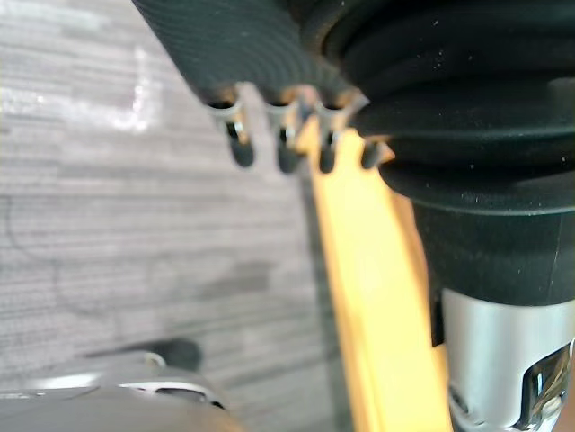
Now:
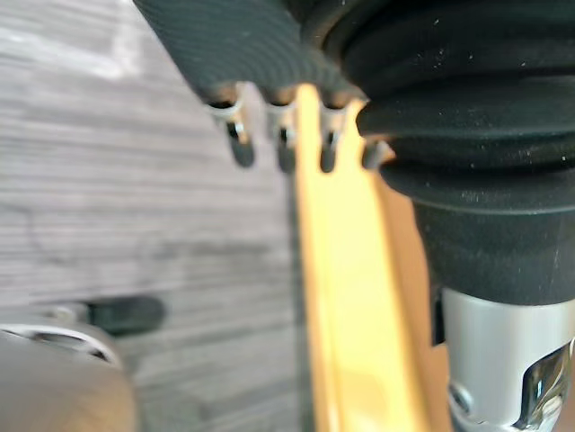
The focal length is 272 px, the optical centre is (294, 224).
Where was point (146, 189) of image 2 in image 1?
[175, 233]
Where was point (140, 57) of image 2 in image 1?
[162, 108]
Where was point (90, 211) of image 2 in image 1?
[123, 260]
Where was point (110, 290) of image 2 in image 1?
[146, 337]
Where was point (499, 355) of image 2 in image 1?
on the gripper
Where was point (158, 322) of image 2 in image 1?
[196, 366]
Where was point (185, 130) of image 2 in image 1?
[207, 173]
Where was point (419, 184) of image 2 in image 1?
on the gripper
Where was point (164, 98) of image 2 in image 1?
[186, 144]
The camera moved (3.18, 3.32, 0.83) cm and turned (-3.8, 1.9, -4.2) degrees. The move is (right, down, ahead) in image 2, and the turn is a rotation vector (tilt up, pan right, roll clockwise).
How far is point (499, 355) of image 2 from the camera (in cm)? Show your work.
In image 1: it moves with the camera, so can't triangulate
Depth ≈ 6.5 cm
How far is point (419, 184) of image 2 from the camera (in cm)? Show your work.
In image 1: it moves with the camera, so can't triangulate
Depth ≈ 6.3 cm
